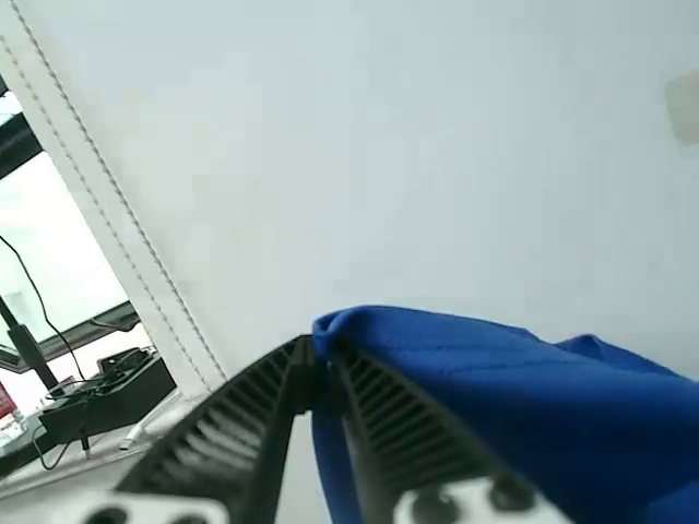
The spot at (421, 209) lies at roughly 471 mm from the camera.
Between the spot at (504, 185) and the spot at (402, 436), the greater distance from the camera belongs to the spot at (504, 185).
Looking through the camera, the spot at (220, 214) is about 524 mm away.
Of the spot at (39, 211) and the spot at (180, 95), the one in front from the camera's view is the spot at (180, 95).
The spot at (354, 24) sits 446 mm from the camera.
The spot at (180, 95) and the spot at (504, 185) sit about 331 mm from each other.
